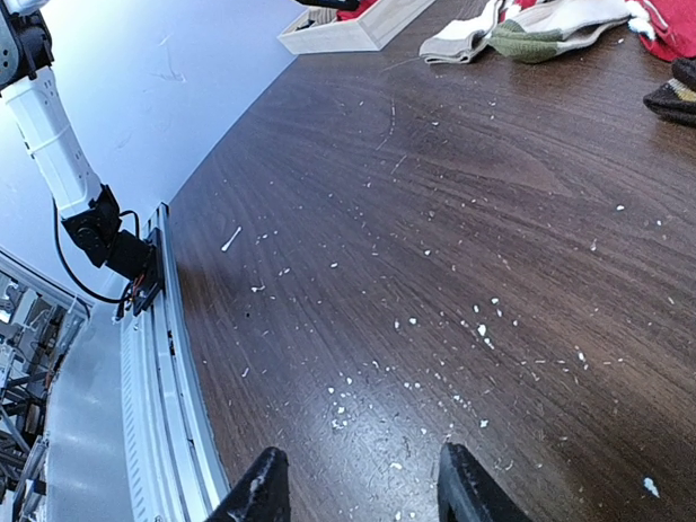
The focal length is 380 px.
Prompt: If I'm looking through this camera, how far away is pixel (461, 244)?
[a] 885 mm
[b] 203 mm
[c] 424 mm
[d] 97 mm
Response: b

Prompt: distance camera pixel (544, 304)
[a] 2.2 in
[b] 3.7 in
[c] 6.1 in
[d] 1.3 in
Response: c

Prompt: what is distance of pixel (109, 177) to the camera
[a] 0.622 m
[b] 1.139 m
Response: a

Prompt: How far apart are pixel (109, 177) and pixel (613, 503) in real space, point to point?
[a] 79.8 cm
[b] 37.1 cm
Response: a

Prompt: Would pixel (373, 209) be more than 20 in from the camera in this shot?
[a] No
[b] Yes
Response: a

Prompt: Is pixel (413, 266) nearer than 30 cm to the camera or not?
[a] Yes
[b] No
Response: a

